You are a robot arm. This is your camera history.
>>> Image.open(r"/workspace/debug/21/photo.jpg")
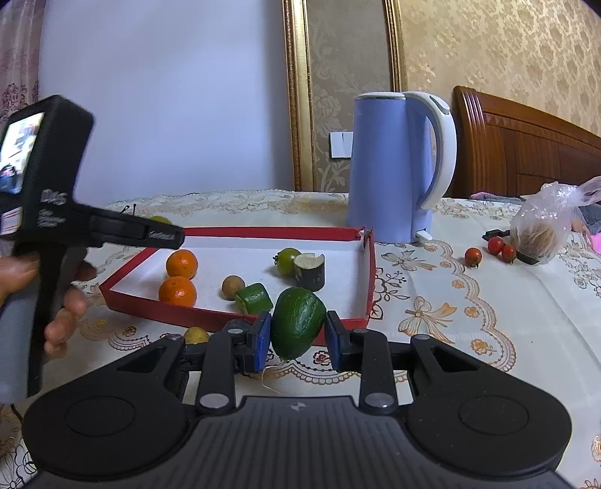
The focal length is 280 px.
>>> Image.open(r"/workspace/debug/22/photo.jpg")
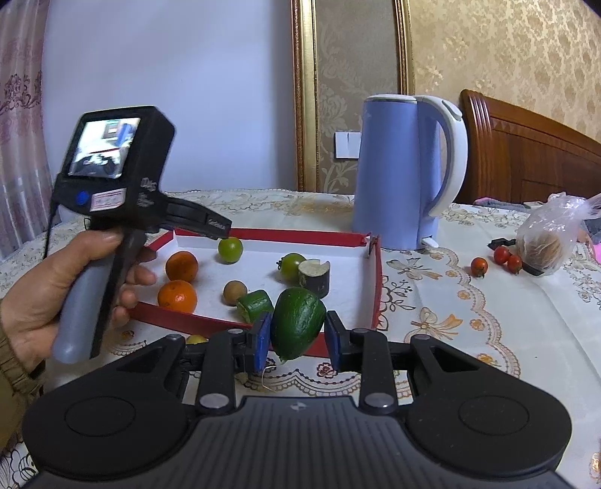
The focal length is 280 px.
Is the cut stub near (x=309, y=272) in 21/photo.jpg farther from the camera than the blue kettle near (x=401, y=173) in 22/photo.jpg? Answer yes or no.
no
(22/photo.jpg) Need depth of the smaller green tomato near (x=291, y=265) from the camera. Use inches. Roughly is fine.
13 in
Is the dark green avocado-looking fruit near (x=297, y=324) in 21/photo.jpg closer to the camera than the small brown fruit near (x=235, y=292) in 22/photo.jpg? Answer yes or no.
yes
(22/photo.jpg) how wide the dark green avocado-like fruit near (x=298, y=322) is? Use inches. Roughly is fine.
1 in
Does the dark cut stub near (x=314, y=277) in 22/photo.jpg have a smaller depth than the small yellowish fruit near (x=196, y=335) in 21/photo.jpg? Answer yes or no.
no
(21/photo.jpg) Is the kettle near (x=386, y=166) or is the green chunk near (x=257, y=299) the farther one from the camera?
the kettle
